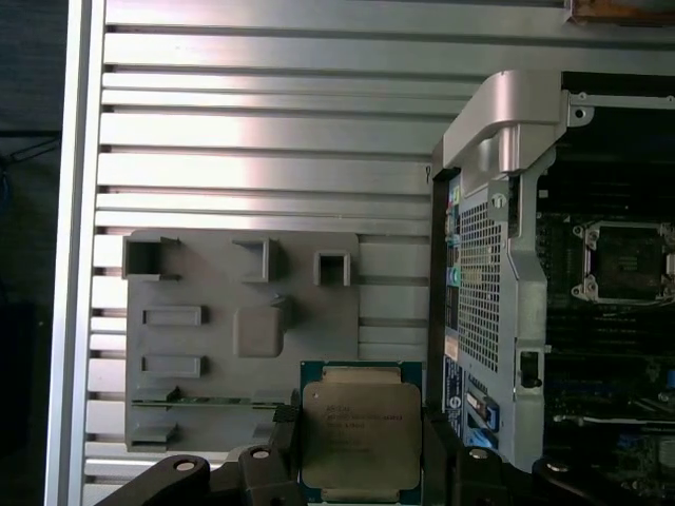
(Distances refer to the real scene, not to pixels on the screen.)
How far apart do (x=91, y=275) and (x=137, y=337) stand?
0.078 metres

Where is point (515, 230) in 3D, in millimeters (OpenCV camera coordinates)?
(107, -16, 249)

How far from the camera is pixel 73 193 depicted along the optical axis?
405 millimetres

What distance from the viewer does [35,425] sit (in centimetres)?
123.0

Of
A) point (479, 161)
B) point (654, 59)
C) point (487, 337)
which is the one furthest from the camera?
point (654, 59)

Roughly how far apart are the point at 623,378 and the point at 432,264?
203 millimetres

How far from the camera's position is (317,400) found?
5.91 inches

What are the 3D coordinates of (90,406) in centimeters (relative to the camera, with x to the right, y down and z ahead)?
(-23.6, 14.4, 39.9)

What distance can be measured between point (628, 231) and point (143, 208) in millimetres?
455

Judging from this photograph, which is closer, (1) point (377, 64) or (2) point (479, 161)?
(2) point (479, 161)

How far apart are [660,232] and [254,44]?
421 millimetres

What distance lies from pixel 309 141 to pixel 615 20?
0.321 metres

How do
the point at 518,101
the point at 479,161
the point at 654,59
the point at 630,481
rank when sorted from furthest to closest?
the point at 654,59 → the point at 630,481 → the point at 479,161 → the point at 518,101

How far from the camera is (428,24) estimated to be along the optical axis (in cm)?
40.9

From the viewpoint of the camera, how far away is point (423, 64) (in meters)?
0.408

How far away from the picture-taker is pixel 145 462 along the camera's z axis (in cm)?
39.6

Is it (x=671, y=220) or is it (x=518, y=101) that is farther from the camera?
(x=671, y=220)

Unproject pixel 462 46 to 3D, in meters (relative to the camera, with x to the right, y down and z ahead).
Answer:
(0.125, -0.207, 0.408)

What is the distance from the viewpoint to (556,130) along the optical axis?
23.5 cm

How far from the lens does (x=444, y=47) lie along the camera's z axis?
0.408 m

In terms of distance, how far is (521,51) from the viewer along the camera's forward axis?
1.339ft

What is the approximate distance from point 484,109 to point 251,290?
9.96 inches

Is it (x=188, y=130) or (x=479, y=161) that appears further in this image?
(x=188, y=130)
